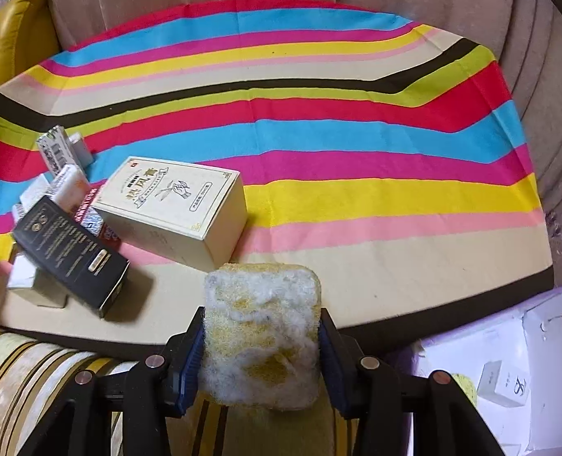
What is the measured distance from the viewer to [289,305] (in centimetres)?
9.9

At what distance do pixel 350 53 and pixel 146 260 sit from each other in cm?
48.1

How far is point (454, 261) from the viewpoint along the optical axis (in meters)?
0.171

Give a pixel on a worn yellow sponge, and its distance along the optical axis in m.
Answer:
(261,333), 0.093 m

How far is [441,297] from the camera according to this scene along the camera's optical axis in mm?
153

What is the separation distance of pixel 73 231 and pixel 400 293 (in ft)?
0.705

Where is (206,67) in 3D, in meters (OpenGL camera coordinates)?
(-0.124, 0.288, -0.371)

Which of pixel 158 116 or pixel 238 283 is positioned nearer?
pixel 238 283

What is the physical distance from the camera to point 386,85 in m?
0.355

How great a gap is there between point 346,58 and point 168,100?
32.1cm

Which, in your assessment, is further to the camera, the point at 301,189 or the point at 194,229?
the point at 301,189

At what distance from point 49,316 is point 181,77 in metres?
0.401

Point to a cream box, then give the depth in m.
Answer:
(179, 210), 0.130 m

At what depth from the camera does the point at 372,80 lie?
1.204ft

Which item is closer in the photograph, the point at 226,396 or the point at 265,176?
the point at 226,396

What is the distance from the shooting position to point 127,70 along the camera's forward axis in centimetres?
35.5

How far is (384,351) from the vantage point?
5.36 inches

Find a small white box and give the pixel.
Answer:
(506, 382)

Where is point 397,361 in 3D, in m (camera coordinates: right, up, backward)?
(0.076, -0.082, -0.133)

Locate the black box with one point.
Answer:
[72,251]

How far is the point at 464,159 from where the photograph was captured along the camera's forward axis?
0.840ft
